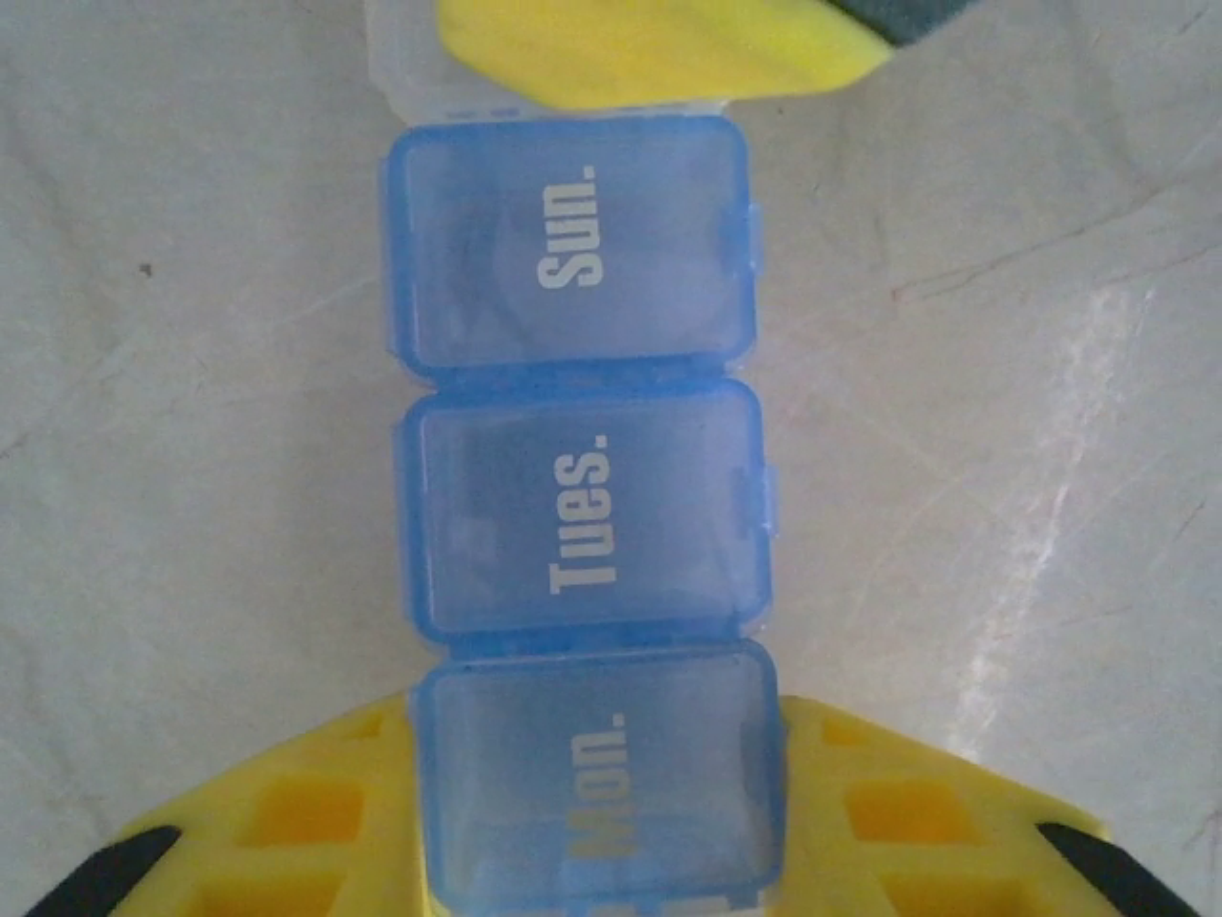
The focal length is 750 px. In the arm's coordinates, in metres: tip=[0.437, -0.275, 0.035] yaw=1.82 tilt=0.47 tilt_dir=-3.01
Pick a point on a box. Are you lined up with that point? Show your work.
Box: pixel (573, 516)
Going straight down, the gripper lands at: (606, 744)
Error right in the picture ≈ -0.004 m
Error up in the picture ≈ 0.029 m
Picture right, in the arm's axes = (cos(yaw), sin(yaw)) = (cos(1.82), sin(1.82)) = (-0.247, 0.969)
Picture up, in the arm's axes = (-sin(yaw), cos(yaw)) = (-0.969, -0.247)
Move = error right × picture right + error up × picture up = -0.004 × (-0.247, 0.969) + 0.029 × (-0.969, -0.247) = (-0.027, -0.011) m
New position = tip + move = (0.437, -0.275) + (-0.027, -0.011) = (0.410, -0.286) m
Distance to move = √((-0.027)² + (-0.011)²) = 0.029 m
Lined up (within 0.02 m)? 0.029 ≥ 0.02, so no
